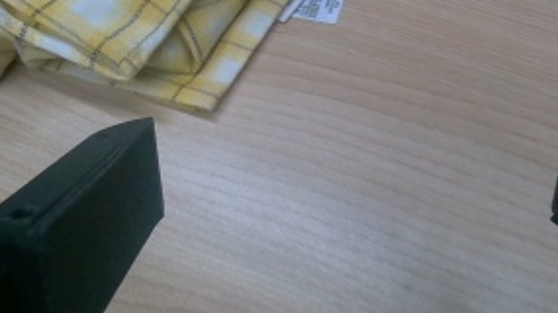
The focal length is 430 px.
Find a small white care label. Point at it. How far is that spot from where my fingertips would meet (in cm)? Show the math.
Where the fingertips would meet: at (352, 130), depth ≈ 11.2 cm
Small white care label: at (316, 2), depth ≈ 20.9 cm
Ahead = object depth − fingertip depth = 20.9 − 11.2 = 9.7 cm
Right of the fingertips ≈ -1.0 cm
Down from the fingertips ≈ -5.7 cm
Distance = √(ahead² + right² + down²) = √(9.7² + (-1.0)² + (-5.7)²) = 11.3 cm
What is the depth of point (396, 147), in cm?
16.4
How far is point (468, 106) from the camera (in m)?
0.173
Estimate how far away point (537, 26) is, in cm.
19.5
